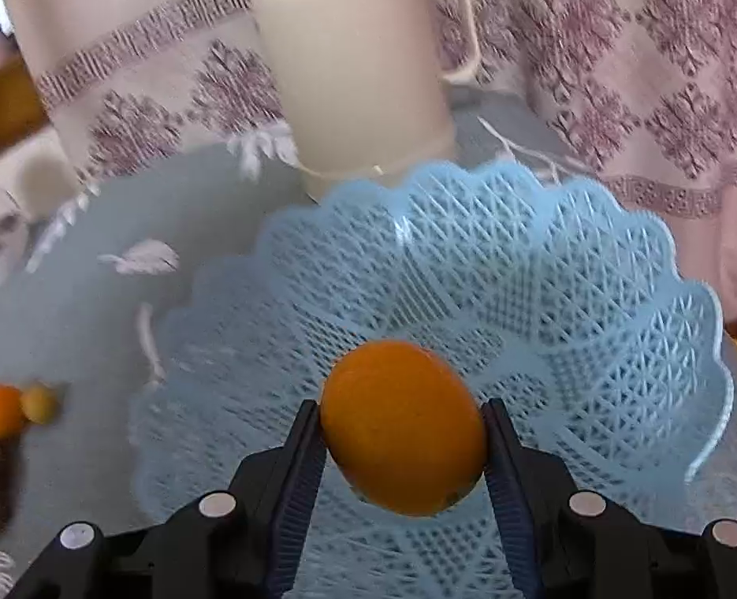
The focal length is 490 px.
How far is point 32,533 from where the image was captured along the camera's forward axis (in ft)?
0.630

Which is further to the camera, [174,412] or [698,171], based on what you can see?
[698,171]

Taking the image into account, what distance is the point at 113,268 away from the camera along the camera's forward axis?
1.192 feet

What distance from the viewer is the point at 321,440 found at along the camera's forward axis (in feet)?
0.364

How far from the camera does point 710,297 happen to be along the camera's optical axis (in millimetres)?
132

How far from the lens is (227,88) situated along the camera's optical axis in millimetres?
519

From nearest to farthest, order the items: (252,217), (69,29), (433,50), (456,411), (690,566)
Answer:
(690,566) < (456,411) < (433,50) < (252,217) < (69,29)

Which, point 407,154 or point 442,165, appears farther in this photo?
point 407,154

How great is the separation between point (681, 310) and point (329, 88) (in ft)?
0.794

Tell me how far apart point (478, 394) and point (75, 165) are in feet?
1.880

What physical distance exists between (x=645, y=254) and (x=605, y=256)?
0.021 meters

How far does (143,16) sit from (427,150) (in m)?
0.406

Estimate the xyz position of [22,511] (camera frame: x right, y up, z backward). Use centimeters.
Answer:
(-19.8, -12.0, -20.4)

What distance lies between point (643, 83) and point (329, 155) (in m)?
0.499

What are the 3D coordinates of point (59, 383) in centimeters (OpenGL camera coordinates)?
(-20.9, -5.7, -27.7)

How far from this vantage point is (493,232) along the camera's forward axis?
9.03 inches

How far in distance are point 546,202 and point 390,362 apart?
13.9 cm

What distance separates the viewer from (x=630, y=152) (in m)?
0.619

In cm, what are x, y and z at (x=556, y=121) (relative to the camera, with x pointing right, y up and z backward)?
(21.3, 20.4, -50.1)

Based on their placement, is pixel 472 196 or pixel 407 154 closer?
pixel 472 196

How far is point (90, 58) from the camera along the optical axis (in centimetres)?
46.6

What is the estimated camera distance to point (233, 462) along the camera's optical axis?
0.581 ft

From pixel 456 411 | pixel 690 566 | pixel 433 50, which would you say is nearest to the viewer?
pixel 690 566
